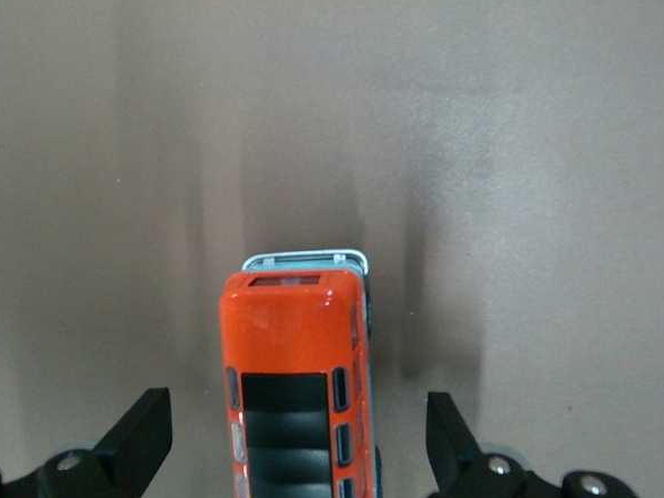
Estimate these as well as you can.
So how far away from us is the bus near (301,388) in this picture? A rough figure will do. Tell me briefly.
That's 12 centimeters.
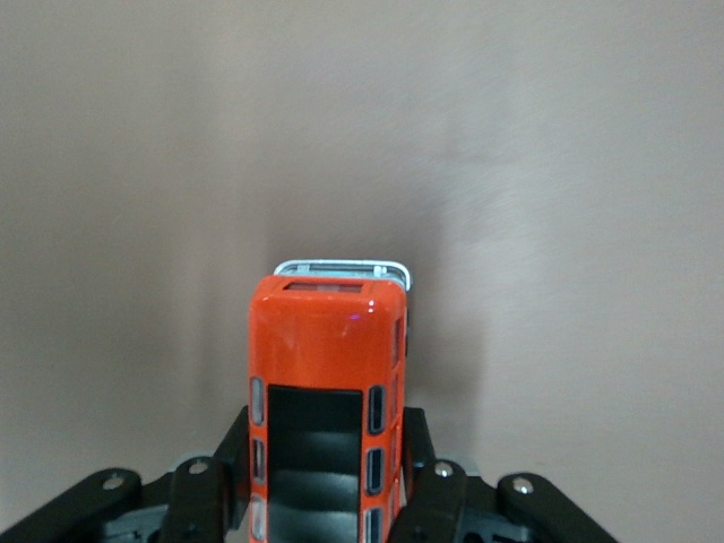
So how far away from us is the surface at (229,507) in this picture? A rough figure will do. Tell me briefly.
That's 12 centimeters.
